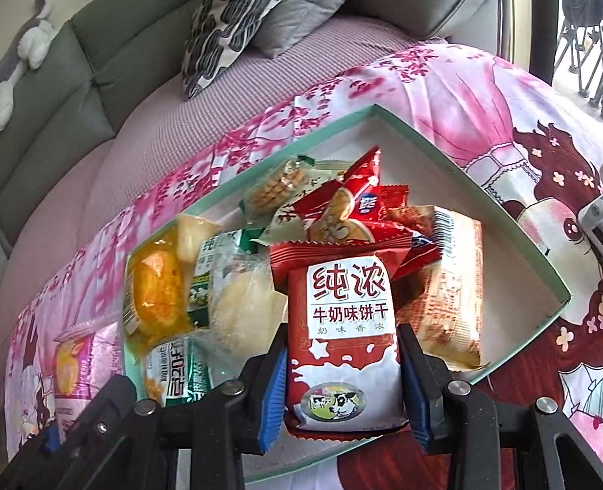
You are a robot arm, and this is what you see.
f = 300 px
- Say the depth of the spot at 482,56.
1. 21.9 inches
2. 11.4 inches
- 2
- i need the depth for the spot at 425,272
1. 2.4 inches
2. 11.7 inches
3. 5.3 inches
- 3
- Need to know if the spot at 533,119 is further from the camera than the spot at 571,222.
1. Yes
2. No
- 1
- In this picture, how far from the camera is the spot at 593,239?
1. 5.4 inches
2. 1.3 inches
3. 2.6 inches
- 1
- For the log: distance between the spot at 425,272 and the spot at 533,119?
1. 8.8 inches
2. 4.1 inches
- 1
